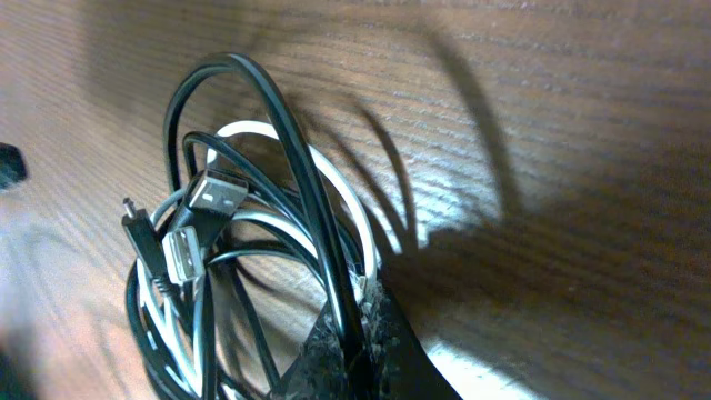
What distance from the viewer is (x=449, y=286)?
0.09 metres

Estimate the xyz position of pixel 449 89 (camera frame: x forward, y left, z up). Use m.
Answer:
(0.085, -0.023, 0.026)

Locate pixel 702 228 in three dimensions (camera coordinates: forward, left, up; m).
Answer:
(0.064, -0.063, -0.005)

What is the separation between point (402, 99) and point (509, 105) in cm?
2.6

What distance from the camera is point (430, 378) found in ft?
0.19

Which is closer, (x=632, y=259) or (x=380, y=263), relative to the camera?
(x=632, y=259)

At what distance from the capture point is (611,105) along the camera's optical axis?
6.9cm

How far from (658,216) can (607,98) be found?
0.02m

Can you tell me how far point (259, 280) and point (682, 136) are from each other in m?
0.12

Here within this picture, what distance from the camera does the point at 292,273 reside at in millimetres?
120

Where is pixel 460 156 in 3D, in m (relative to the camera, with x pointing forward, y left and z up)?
(0.086, -0.026, 0.010)

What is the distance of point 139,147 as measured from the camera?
16.6 cm

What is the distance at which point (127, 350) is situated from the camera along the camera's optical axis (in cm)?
20.2

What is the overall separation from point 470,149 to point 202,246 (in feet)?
0.28

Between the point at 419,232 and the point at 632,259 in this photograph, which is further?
the point at 419,232

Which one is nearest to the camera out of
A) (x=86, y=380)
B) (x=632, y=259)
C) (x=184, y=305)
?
(x=632, y=259)

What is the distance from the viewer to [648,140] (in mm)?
67

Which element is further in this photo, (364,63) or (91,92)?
(91,92)

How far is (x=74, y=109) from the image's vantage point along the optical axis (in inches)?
7.84

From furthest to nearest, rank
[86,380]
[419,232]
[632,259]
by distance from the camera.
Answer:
[86,380] > [419,232] > [632,259]

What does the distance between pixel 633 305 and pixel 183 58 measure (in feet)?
0.52

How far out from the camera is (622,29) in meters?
0.07

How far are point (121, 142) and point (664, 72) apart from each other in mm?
202
